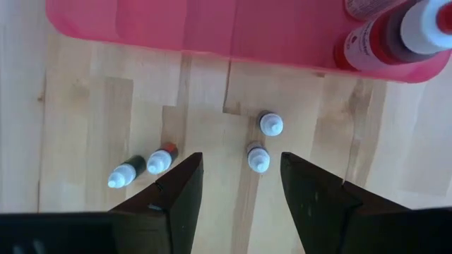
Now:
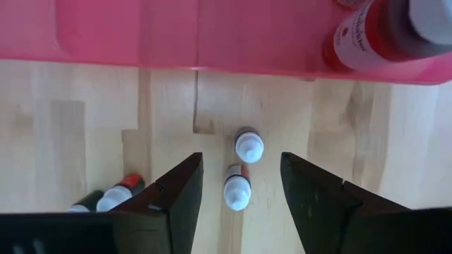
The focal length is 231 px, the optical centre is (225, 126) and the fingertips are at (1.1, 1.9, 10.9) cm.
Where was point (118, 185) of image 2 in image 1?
[160, 149]
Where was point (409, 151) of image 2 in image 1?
[396, 140]
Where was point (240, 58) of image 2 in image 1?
[266, 52]
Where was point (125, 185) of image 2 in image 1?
[166, 150]
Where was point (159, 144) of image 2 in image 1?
[194, 120]
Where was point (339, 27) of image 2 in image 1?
[349, 35]
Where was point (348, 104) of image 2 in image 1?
[350, 97]
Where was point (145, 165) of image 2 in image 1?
[180, 136]
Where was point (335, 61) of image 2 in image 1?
[343, 61]
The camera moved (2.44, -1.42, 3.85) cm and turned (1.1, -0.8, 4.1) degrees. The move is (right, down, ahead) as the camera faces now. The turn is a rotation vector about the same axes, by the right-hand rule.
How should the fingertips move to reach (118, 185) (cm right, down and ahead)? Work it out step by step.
Match in image 1: (160, 149)
Lens distortion: small
With the camera's turn undone = (160, 149) rotated by (-1.1, 0.8, -4.1) degrees = (165, 158)
Parallax in x = 165 - 118 = 47 px
Pixels from centre = 165 - 225 = -60 px
Depth = (focal length · move right - pixels from centre · move ahead) / parallax = (231 · 2.44 - (-60) · 3.85) / 47 = (563.64 - (-231)) / 47 = 794.64 / 47 = 16.9 cm
Right of the camera = (x - centre x) · depth / focal length = (118 - 225) · 16.9 / 231 = -7.8 cm
Down from the camera = (y - centre y) · depth / focal length = (185 - 126) · 16.9 / 231 = 4.3 cm
From the fingertips = (right, down, depth) - fingertips = (-7.8, 4.3, 16.9) - (1.1, 1.9, 10.9) = (-8.9, 2.4, 6.0) cm
Would closing now pinch that exact spot? no
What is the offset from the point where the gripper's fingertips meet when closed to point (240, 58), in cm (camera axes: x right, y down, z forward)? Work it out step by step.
Match in image 1: (266, 52)
Lens distortion: small
With the camera's turn undone = (266, 52) rotated by (-1.1, 0.8, -4.1) degrees = (264, 54)
Parallax in x = 264 - 240 = 24 px
Pixels from centre = 264 - 225 = 39 px
Depth = (focal length · move right - pixels from centre · move ahead) / parallax = (231 · 2.44 - 39 · 3.85) / 24 = (563.64 - 150.15) / 24 = 413.49 / 24 = 17.2 cm
Right of the camera = (x - centre x) · depth / focal length = (240 - 225) · 17.2 / 231 = 1.1 cm
Down from the camera = (y - centre y) · depth / focal length = (58 - 126) · 17.2 / 231 = -5.1 cm
From the fingertips = (right, down, depth) - fingertips = (1.1, -5.1, 17.2) - (1.1, 1.9, 10.9) = (0.0, -7.0, 6.3) cm
Would closing now pinch that exact spot? no
